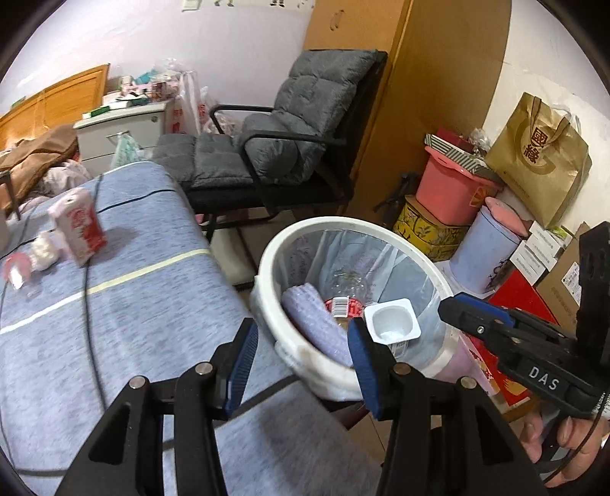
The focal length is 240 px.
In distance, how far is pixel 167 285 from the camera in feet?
0.616

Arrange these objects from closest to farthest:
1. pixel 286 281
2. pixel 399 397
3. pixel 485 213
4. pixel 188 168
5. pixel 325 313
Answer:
pixel 399 397 < pixel 325 313 < pixel 286 281 < pixel 188 168 < pixel 485 213

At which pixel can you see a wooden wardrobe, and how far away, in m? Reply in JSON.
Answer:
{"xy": [426, 95], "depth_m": 0.505}

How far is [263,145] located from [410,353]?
1.696ft

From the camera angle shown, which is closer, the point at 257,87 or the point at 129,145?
the point at 129,145

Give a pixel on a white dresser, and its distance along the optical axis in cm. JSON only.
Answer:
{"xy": [126, 126], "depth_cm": 56.0}

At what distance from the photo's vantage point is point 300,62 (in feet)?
1.892

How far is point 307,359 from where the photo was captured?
17.0cm

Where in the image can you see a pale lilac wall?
(228, 50)

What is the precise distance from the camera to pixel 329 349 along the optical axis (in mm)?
229

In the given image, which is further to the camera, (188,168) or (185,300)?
(188,168)

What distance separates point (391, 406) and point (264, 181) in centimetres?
56.9

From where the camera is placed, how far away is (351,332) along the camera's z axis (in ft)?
0.363

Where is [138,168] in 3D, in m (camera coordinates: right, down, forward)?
(-0.303, -0.174, 0.333)

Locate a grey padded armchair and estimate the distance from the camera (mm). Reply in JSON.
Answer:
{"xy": [282, 152], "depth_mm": 515}

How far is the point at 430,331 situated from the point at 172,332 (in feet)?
0.932

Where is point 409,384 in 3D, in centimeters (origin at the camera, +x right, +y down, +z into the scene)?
(3.7, 4.2, 6.6)

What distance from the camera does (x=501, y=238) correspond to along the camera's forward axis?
51.2cm

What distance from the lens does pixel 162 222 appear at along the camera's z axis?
24.6cm

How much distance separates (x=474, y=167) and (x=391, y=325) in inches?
21.47

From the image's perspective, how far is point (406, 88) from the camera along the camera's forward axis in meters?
0.482
